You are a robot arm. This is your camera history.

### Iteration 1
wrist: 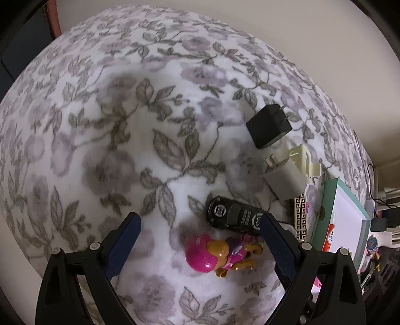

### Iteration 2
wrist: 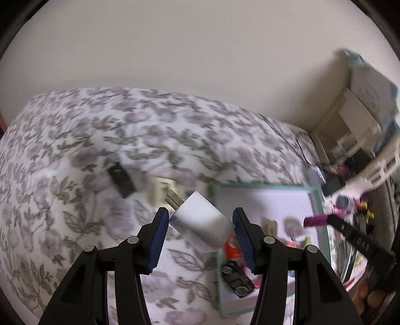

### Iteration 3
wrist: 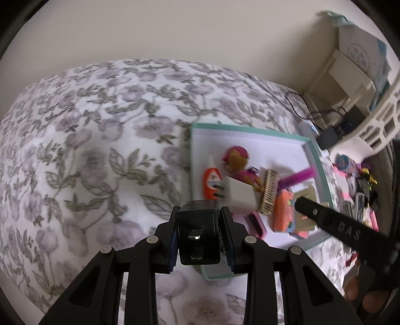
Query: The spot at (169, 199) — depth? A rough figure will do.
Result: 0.22 metres
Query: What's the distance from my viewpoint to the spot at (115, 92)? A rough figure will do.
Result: 0.28 metres
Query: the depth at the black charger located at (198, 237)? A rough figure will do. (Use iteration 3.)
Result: 0.09 metres
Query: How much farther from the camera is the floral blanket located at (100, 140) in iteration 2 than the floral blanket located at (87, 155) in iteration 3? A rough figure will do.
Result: 0.07 metres
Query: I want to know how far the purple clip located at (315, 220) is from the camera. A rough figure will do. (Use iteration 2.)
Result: 0.19 metres
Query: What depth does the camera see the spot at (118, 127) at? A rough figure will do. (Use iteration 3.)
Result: 0.25 metres
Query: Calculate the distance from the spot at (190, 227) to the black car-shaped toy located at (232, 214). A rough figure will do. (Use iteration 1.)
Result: 0.05 metres
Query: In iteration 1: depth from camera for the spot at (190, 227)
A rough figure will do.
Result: 0.16 metres
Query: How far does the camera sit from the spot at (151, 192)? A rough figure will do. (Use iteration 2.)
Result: 0.26 metres
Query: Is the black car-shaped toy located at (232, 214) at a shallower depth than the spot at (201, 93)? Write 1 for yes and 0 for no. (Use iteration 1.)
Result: 1
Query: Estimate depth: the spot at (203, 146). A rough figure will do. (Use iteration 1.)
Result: 0.18 metres
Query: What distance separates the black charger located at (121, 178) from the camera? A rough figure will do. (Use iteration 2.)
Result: 0.21 metres
